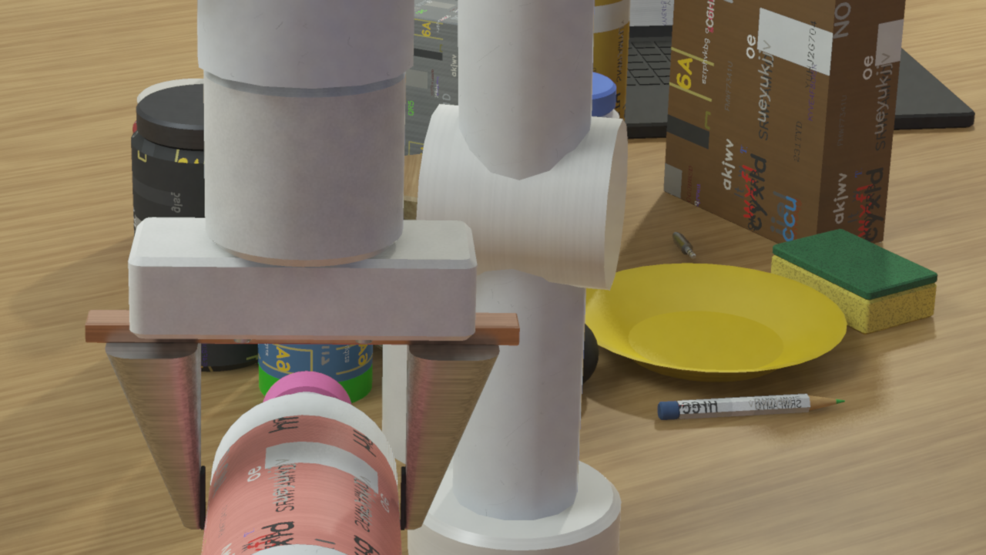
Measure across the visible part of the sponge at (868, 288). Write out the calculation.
Real span ≈ 10.4 cm
Edge pixels: (774, 245), (929, 316)
Span in pixels = √((929 - 774)² + (316 - 245)²) = 170 px
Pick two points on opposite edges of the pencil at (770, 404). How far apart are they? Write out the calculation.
Real span ≈ 10.7 cm
Edge pixels: (657, 411), (844, 401)
Span in pixels = √((844 - 657)² + (411 - 401)²) = 187 px
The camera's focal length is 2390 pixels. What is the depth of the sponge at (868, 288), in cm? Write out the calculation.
Depth = focal length × real span / span in pixels = 2390 × 10.4 / 170 = 146.2 cm
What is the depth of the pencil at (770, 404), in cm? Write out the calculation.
Depth = focal length × real span / span in pixels = 2390 × 10.7 / 187 = 136.8 cm
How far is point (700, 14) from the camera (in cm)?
156.8
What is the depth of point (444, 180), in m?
1.053
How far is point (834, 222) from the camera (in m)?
1.525
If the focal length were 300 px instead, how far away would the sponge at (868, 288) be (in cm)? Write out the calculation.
Depth = focal length × real span / span in pixels = 300 × 10.4 / 170 = 18.4 cm
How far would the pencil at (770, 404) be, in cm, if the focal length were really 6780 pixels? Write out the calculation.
Depth = focal length × real span / span in pixels = 6780 × 10.7 / 187 = 387.9 cm
